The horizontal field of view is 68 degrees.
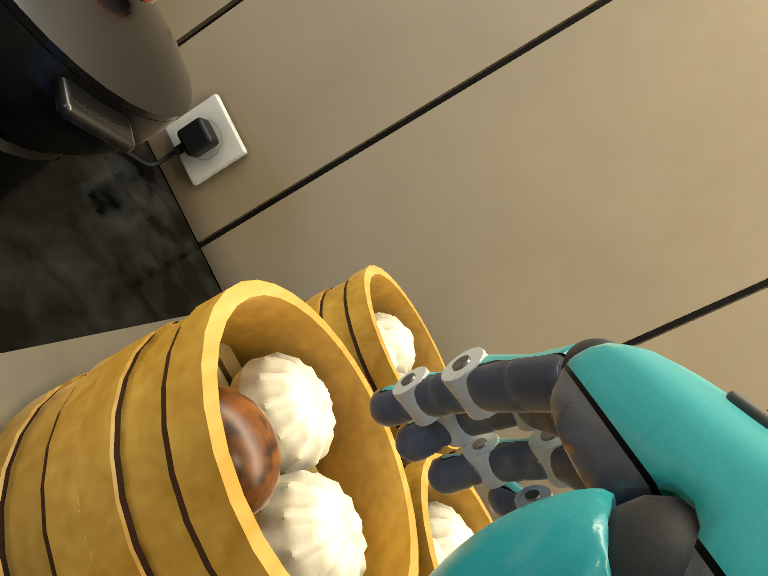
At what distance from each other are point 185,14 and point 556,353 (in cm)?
76.8

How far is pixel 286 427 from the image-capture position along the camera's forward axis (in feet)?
0.869

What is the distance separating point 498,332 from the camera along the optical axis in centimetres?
64.9

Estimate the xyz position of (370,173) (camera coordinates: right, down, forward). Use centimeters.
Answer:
(-1.6, -13.6, 67.1)

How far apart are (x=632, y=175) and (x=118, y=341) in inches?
20.57

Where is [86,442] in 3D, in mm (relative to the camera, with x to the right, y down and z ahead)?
(-108, 56, 206)

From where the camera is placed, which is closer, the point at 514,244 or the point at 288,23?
the point at 514,244

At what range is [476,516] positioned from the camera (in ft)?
1.404

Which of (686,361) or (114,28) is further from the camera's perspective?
(686,361)

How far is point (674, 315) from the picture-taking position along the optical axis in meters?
0.604

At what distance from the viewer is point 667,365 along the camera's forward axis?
0.075 meters

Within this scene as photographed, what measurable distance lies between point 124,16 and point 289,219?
0.310 metres

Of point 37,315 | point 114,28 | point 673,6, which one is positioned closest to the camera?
point 114,28

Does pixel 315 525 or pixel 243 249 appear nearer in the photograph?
pixel 315 525

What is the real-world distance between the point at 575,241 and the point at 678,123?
0.157m

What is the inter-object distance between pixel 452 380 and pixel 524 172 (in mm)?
559

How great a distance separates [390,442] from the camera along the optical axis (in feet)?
1.054

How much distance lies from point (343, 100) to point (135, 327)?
41.7 cm

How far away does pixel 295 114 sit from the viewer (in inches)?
27.09

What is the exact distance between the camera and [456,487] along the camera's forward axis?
0.132 meters

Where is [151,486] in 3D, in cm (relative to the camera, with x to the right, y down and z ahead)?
(-7.8, 6.6, 18.9)

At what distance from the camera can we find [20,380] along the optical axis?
10.46 inches

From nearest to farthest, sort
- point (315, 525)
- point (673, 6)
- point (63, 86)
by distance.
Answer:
point (315, 525) → point (63, 86) → point (673, 6)
